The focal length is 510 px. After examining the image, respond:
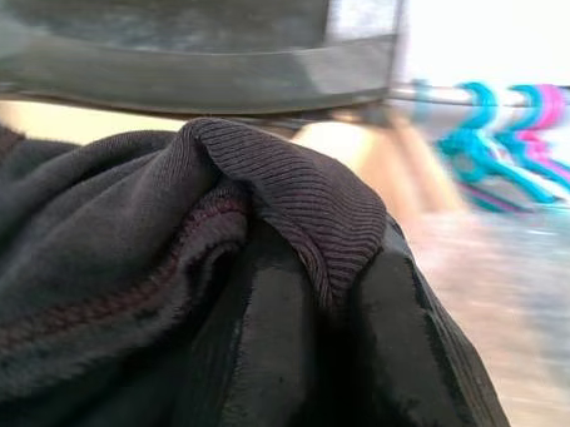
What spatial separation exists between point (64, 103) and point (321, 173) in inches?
16.80

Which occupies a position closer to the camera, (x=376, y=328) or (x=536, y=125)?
(x=376, y=328)

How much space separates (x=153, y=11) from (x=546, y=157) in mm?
381

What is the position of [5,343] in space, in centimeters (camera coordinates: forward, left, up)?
(7.0, 3.9, -1.8)

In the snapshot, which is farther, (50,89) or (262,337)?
(50,89)

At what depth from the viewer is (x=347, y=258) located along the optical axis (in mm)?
72

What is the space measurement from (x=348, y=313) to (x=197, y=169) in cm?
3.2

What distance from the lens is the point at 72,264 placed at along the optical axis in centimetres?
7.5

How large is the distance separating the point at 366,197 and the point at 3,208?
64 mm

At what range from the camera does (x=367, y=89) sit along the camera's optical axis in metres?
0.415

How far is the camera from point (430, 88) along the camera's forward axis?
0.464 meters

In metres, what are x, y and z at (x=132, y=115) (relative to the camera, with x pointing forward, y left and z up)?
(0.441, 0.134, 0.086)

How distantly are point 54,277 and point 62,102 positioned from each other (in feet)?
1.366

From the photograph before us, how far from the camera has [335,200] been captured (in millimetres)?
75

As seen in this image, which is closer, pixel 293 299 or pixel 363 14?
pixel 293 299

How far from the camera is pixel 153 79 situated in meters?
0.429

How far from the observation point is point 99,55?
1.408ft

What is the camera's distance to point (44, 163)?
9.6cm

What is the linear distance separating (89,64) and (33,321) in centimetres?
40.9

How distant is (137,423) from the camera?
0.073m

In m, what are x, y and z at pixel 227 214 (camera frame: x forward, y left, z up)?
(0.076, 0.009, 0.000)
